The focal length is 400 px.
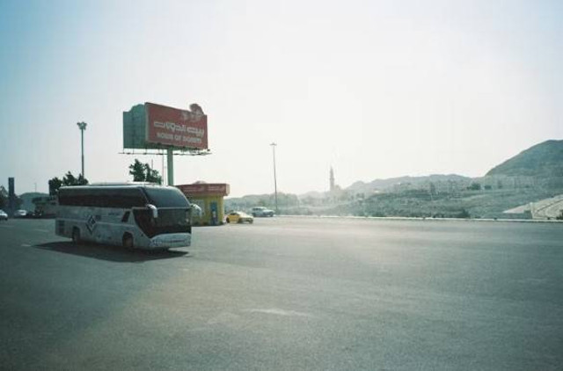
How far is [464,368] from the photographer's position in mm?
4590

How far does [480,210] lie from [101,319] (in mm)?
66545

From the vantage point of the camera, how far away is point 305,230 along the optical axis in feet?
98.0

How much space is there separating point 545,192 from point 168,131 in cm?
7102

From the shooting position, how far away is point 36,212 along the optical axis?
65625mm

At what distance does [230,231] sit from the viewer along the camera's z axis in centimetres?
2995

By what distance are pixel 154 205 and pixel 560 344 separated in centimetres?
1413

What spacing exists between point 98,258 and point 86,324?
937cm

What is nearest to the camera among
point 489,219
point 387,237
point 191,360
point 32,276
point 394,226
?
point 191,360

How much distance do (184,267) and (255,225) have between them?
25.6 meters

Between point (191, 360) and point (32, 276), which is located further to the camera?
point (32, 276)

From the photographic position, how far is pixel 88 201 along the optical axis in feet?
64.7

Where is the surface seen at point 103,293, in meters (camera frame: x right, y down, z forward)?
(-3.98, 2.41, 8.91)

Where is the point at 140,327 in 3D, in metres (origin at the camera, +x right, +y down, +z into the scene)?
(-2.25, 2.26, 6.33)

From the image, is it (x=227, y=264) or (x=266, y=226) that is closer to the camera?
(x=227, y=264)

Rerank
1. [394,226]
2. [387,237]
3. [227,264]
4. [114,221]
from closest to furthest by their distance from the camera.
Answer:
[227,264] → [114,221] → [387,237] → [394,226]

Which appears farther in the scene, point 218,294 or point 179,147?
point 179,147

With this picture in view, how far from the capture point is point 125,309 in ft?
24.6

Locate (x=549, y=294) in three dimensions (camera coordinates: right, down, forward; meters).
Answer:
(5.63, 2.28, 8.37)

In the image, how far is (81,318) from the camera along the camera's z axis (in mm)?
6859

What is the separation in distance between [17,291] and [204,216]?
106 ft

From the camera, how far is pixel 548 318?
6.58 meters

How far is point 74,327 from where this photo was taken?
6.34 m
